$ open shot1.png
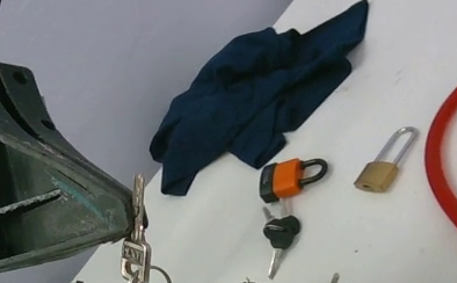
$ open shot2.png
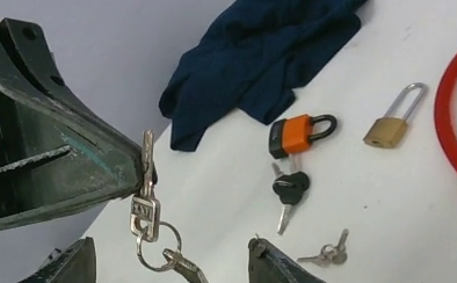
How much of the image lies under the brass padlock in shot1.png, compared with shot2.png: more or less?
less

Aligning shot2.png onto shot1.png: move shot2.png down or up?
down

